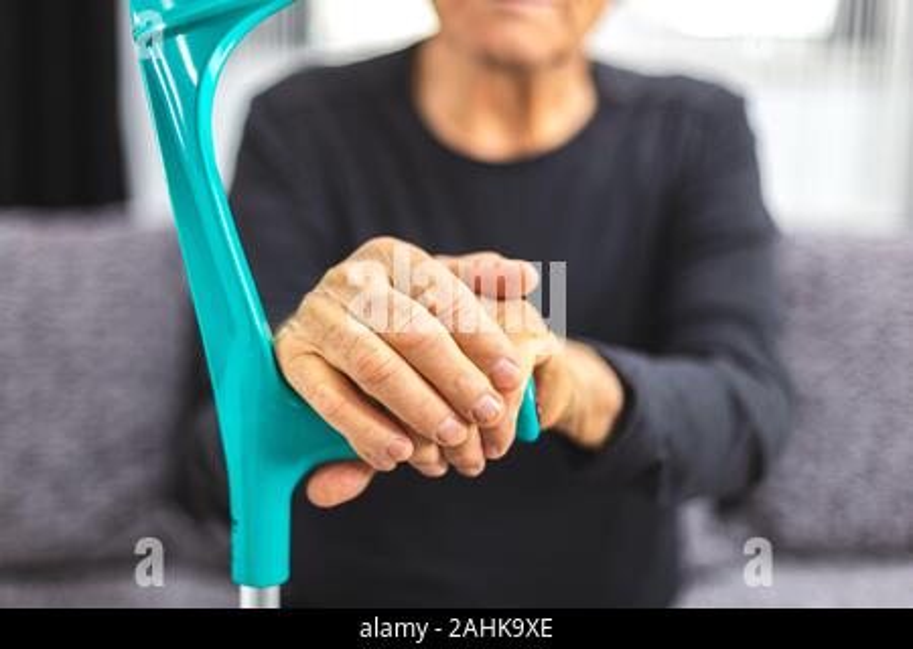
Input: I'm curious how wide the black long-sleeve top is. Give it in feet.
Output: 1.6 feet.
